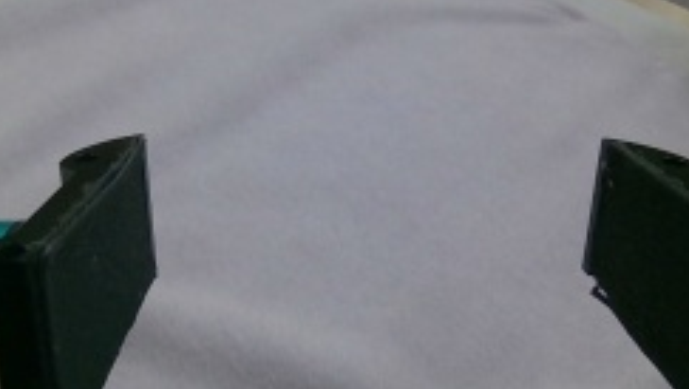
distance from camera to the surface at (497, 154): 10 inches
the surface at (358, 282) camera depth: 8 inches
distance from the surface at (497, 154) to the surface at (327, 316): 5 inches
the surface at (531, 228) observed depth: 9 inches
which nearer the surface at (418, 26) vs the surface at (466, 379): The surface at (466, 379)
